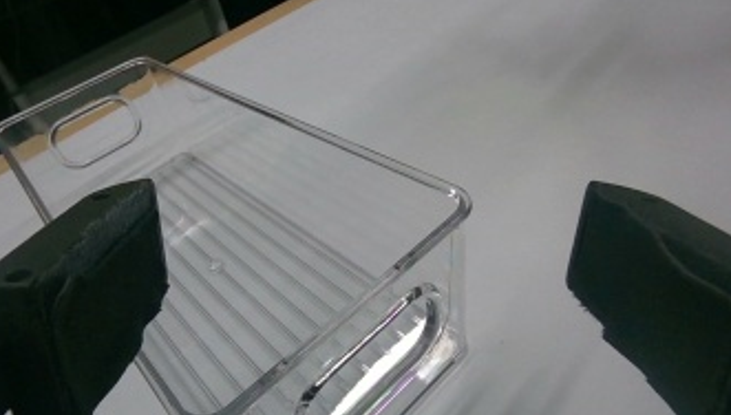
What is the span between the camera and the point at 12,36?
1.425 metres

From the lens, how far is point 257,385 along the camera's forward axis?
10.7 cm

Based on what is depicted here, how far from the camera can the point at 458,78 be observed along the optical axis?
35.7cm

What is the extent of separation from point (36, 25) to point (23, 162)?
5.382ft

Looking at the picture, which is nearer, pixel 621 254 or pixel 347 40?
pixel 621 254

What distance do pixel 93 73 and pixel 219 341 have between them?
169.1 centimetres

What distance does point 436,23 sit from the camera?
0.445m

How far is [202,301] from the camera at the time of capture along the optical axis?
0.752 feet

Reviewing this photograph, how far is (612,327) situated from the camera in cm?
9.1

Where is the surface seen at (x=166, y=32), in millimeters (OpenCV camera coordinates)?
(-731, -644, 1730)

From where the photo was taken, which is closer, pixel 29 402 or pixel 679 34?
pixel 29 402

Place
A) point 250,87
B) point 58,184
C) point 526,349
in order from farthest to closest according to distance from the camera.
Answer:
point 250,87 → point 58,184 → point 526,349

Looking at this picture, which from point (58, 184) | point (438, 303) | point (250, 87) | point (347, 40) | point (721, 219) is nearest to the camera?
point (438, 303)

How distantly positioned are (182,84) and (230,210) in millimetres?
77

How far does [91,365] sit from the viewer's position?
0.065 m

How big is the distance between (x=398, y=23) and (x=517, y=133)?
0.223 metres

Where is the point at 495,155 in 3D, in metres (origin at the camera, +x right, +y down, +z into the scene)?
(0.074, -0.029, 0.279)

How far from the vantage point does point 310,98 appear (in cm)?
37.7

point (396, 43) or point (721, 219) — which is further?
point (396, 43)

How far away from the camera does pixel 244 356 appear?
0.201 meters

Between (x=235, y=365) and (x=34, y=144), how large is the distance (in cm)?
18.0

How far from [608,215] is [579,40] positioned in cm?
32.6

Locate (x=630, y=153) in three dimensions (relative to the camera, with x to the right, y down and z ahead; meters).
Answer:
(0.139, -0.028, 0.262)
